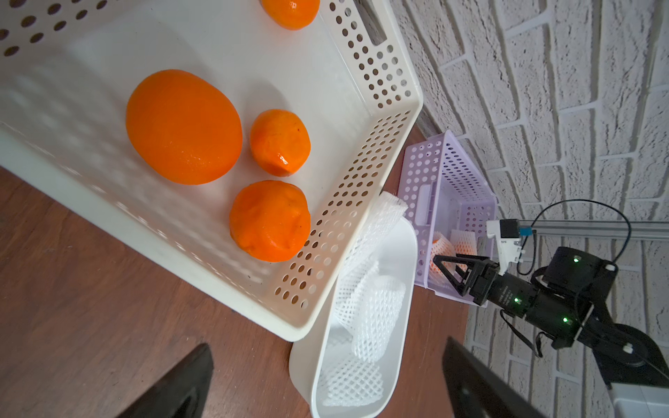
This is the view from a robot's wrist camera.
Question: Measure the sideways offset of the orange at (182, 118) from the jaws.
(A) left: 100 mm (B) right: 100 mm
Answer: (A)

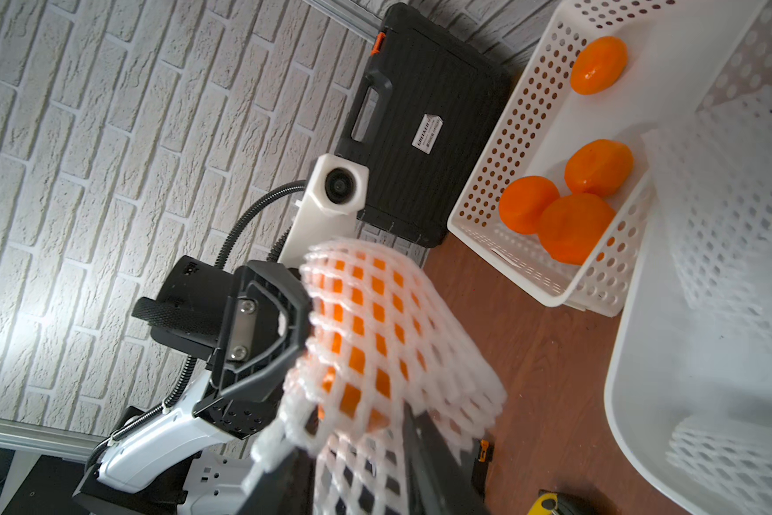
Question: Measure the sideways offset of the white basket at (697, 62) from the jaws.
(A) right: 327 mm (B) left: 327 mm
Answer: (A)

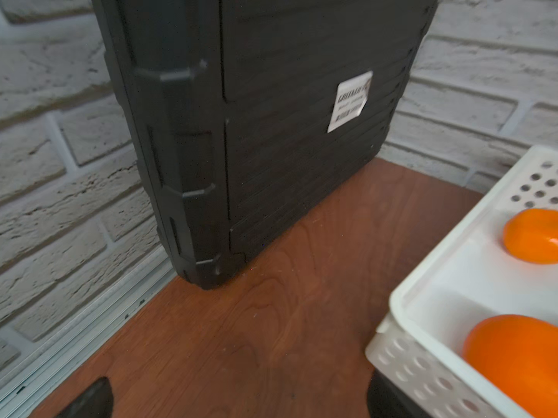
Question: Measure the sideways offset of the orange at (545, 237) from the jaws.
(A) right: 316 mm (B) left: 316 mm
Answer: (A)

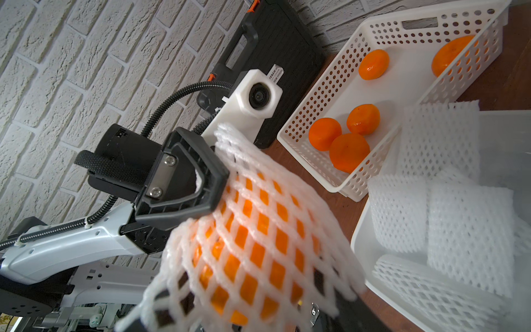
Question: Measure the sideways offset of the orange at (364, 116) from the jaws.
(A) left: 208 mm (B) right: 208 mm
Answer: (B)

